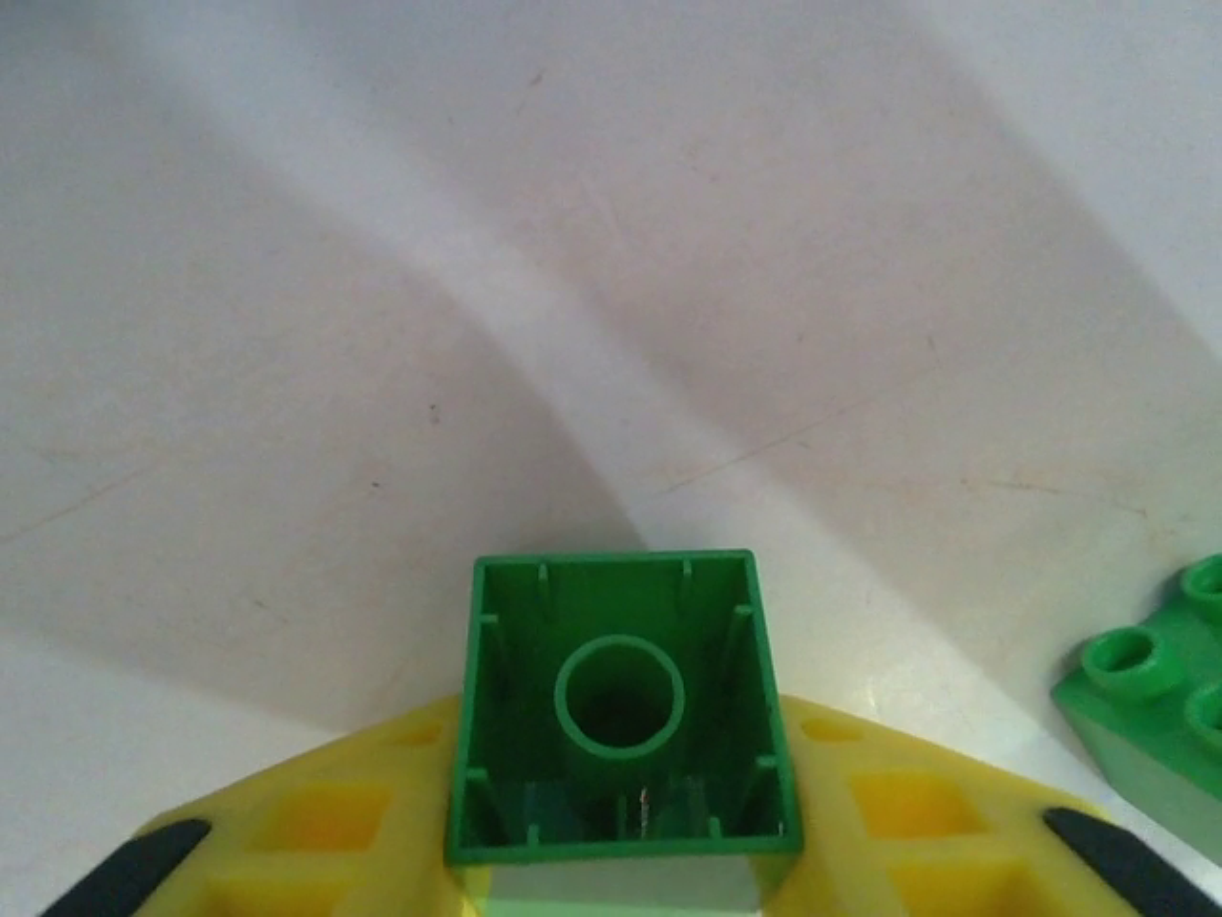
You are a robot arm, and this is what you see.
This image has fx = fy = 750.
Looking at the green lego @ (x=652, y=673), how wide is it? Tell me briefly. It measures about 3.1 centimeters.
Report the depth value at the green lego @ (x=652, y=673). Tell me briefly. Somewhere near 8.0 centimeters.
